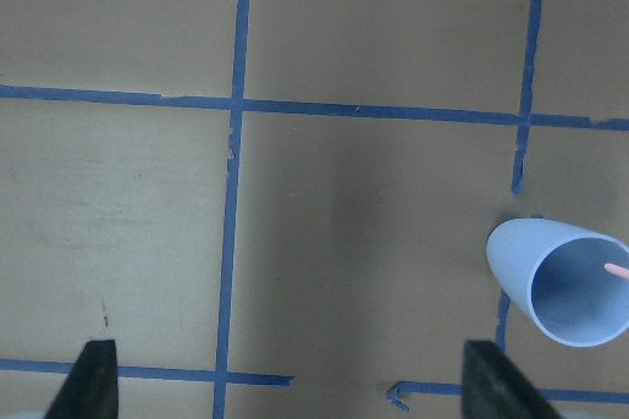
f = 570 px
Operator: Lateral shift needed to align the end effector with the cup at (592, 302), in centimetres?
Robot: 24.7 cm to the right or so.
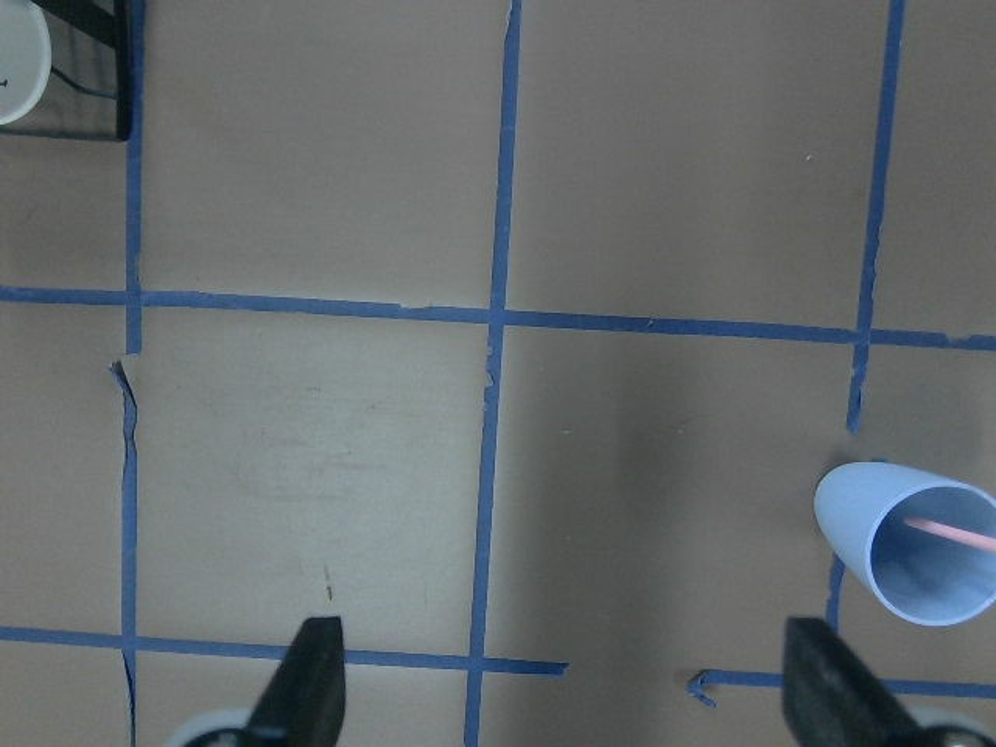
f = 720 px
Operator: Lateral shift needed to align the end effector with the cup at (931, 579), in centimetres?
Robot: 23.9 cm to the right or so.
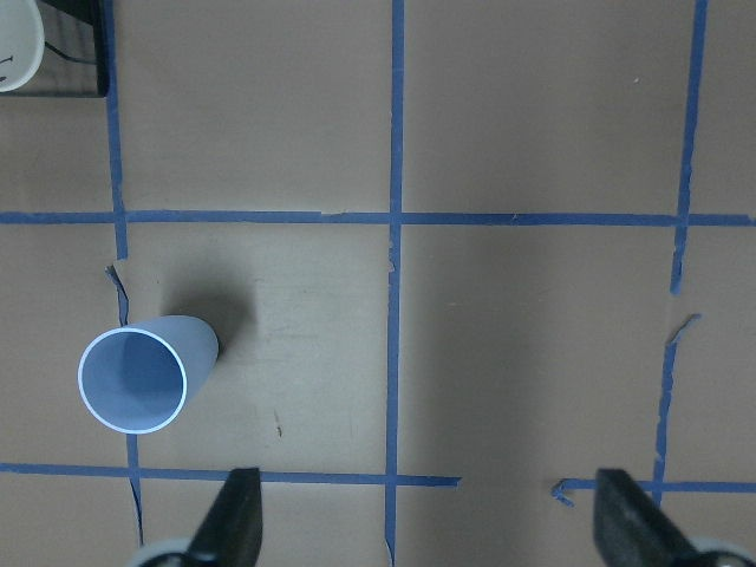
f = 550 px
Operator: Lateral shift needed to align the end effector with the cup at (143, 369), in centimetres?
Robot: 21.5 cm to the left or so.
